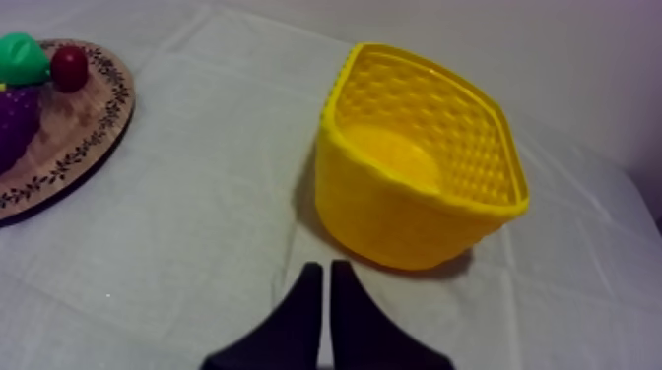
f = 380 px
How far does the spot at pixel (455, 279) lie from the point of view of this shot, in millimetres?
Around 342 millimetres.

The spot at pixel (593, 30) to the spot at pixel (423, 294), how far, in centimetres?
Around 56.3 centimetres.

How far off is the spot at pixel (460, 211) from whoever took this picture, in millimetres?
248 millimetres.

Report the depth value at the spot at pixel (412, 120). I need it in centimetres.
Approximately 44.4 centimetres.

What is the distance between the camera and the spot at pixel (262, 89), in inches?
About 17.8 inches.

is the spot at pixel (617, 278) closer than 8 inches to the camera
nope

